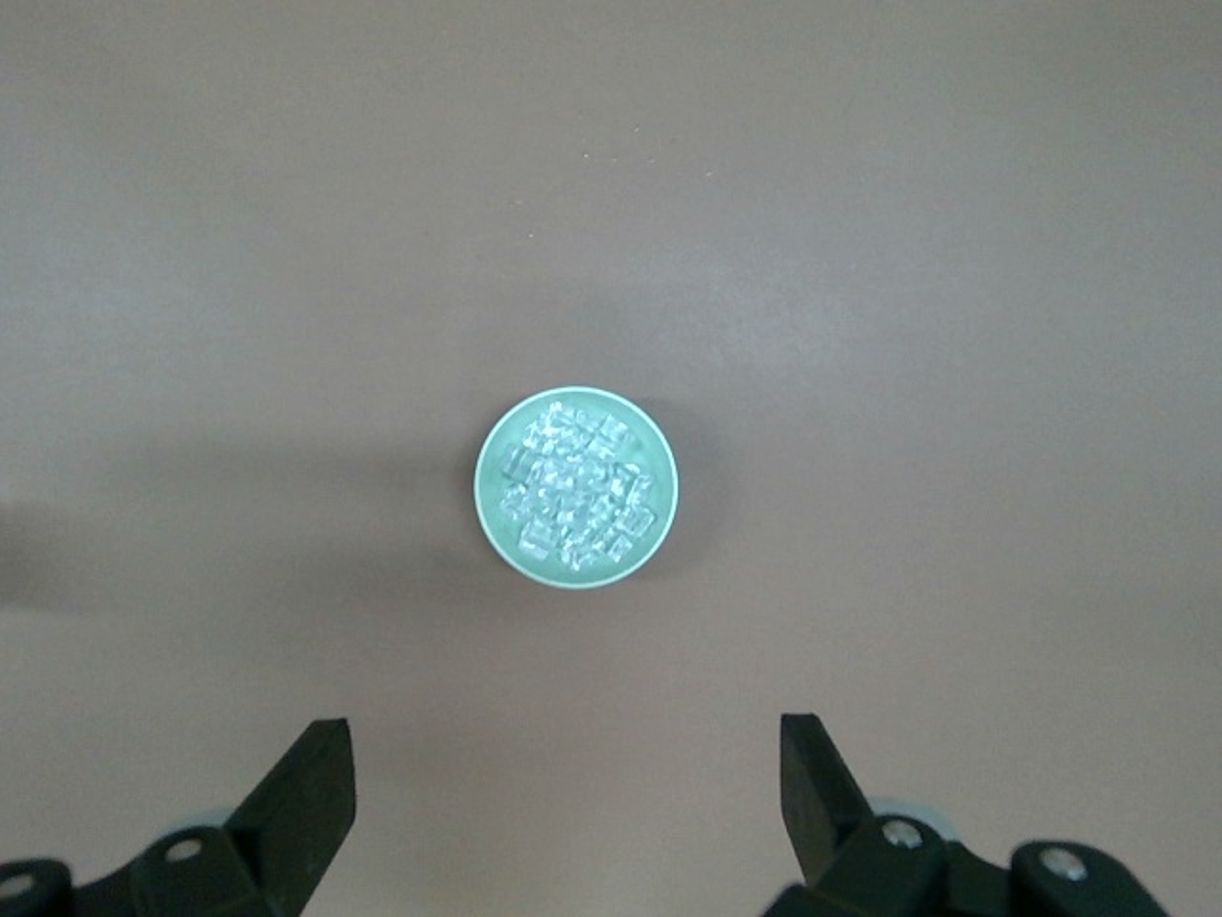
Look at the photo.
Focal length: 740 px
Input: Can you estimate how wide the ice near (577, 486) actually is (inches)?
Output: ~4.0 inches
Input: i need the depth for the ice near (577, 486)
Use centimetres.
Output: ~52.2 centimetres
